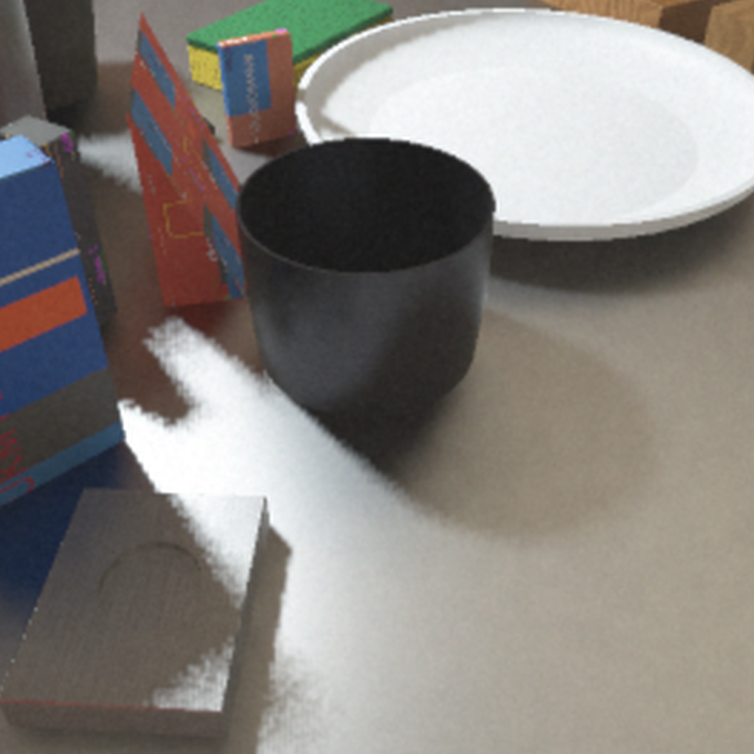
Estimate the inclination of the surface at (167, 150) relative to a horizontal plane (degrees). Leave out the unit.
70
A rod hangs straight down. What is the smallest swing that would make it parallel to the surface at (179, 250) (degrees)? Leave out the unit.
0
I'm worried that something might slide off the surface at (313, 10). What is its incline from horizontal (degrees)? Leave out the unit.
0
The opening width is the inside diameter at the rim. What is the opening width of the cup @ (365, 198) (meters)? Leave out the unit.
0.088
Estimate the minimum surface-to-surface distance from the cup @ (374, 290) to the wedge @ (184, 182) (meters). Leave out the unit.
0.015
